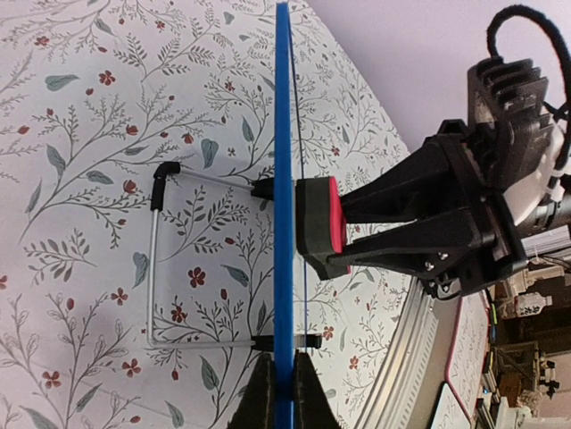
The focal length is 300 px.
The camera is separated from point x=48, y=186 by 18.1 cm.
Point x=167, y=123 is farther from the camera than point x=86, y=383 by 10.5 cm.
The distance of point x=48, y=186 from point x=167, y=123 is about 12.4 cm.
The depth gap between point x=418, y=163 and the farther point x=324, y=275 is 2.5 cm.
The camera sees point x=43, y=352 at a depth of 14.7 cm.
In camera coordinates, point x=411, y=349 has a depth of 43.0 cm.
